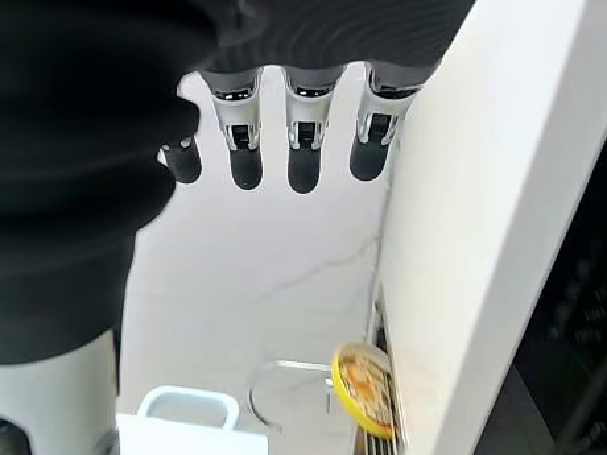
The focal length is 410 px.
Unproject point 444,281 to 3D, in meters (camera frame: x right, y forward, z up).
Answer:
(0.152, 0.469, -0.060)

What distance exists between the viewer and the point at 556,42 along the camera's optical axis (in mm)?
298

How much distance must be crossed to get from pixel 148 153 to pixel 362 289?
1.01 meters

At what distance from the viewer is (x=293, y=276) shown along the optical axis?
3.403 ft

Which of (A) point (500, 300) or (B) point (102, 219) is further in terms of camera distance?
(A) point (500, 300)

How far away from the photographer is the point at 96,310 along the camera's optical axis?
0.207 ft

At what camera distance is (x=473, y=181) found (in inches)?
16.72

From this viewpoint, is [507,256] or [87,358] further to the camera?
[507,256]

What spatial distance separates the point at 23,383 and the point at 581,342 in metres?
0.50

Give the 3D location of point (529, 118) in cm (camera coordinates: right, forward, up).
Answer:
(16.4, 32.2, 7.9)

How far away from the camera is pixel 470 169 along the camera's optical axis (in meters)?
0.44

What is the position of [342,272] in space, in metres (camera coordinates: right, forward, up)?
(0.093, 1.018, -0.111)

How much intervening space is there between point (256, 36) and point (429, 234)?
20.17 inches

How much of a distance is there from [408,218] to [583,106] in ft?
1.38

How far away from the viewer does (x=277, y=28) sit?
0.07m

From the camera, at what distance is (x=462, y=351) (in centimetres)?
40.1

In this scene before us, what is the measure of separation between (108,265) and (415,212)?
632 millimetres

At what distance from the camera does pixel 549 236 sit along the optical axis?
0.33 meters

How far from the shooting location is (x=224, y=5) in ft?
0.20

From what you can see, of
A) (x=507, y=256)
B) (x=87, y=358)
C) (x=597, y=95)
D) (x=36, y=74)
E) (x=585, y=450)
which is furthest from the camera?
(x=585, y=450)

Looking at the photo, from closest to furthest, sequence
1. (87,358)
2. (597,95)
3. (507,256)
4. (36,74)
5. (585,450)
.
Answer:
(36,74) → (87,358) → (597,95) → (507,256) → (585,450)

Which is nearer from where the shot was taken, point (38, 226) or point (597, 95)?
point (38, 226)

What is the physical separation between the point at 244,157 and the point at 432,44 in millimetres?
108
